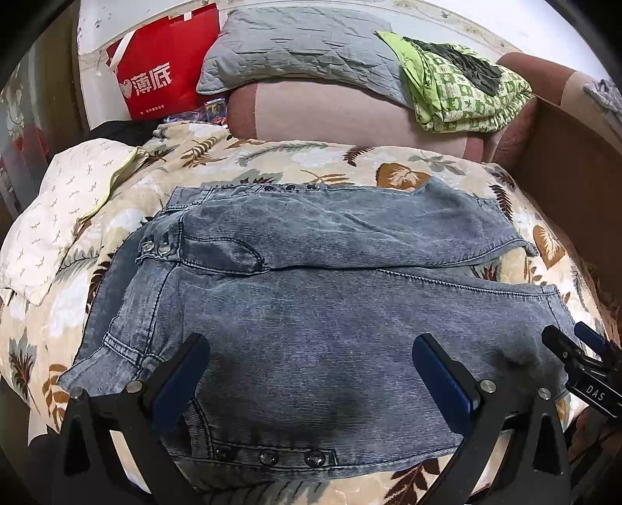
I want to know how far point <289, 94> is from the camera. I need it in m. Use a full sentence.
Point <289, 94> is at a depth of 0.510 m.
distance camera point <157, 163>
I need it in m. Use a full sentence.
Point <157, 163> sits 0.446 m from the camera.
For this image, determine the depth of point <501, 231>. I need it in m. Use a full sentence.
Looking through the camera, point <501, 231> is about 0.286 m away.
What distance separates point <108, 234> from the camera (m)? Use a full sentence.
Measured from the camera, point <108, 234> is 0.242 m away.
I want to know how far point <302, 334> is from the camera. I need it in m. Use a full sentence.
From the lens, point <302, 334> is about 0.205 m away.
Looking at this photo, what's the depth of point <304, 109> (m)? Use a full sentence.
Along the camera's viewing axis, point <304, 109> is 0.531 m out.
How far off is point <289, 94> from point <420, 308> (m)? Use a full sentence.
Measured in 3D, the distance from point <420, 308> to point <289, 94> is 0.594 m.
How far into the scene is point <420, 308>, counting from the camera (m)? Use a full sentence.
The camera sees point <420, 308> at a depth of 0.230 m.
